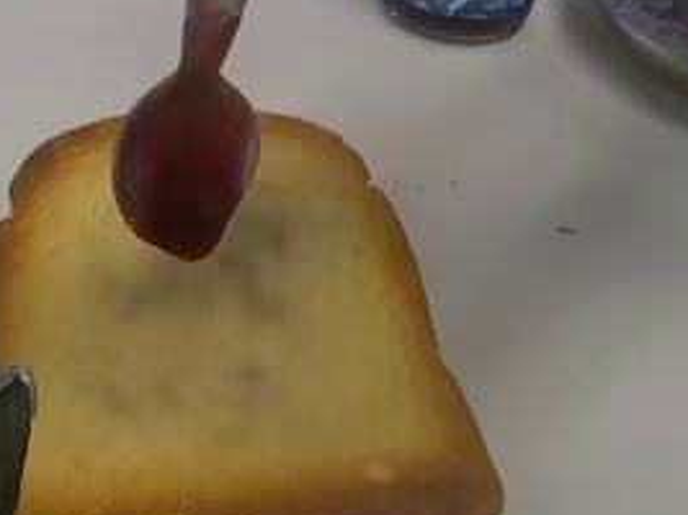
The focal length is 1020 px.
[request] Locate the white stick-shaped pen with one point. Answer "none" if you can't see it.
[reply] none
[request] Camera distance of the spoon (mm)? Spell it out. Answer "none" if you can't see it.
[reply] One hundred eighty-five millimetres
